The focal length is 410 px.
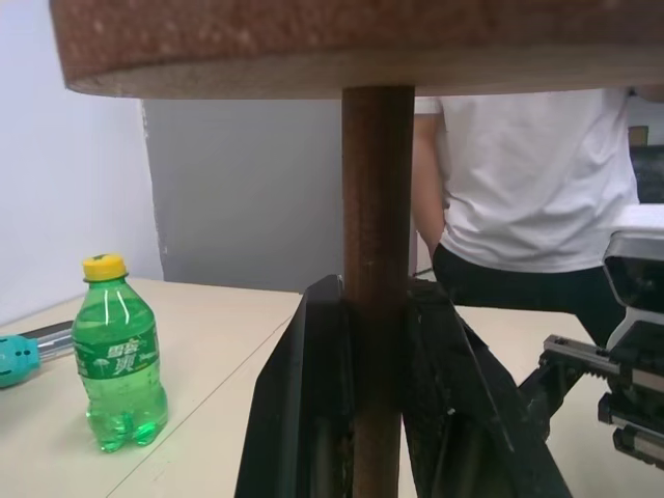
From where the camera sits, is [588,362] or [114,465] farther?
[114,465]

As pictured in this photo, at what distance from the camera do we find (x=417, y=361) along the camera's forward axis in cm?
6.9

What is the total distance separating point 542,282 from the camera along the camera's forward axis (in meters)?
0.74

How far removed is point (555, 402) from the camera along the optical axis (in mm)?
182

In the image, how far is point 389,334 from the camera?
79mm

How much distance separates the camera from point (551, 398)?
0.18m

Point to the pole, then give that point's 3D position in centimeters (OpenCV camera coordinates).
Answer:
(376, 209), at (0.8, -0.7, 7.4)

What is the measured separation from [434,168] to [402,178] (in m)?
0.75

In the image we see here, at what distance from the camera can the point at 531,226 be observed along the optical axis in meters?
0.73

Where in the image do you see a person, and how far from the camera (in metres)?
(529, 176), 0.707 metres

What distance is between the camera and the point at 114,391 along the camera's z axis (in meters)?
0.32

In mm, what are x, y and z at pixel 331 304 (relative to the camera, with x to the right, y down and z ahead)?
(0, 10, 79)

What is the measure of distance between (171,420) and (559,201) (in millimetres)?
683

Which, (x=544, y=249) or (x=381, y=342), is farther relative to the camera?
(x=544, y=249)

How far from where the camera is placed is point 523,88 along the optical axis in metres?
0.08

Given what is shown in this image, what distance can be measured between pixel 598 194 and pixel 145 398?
0.75 metres

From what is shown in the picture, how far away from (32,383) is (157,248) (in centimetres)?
47.4

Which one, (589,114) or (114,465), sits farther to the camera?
(589,114)

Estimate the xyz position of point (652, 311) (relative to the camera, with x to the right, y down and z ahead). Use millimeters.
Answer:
(133, 26, 167)
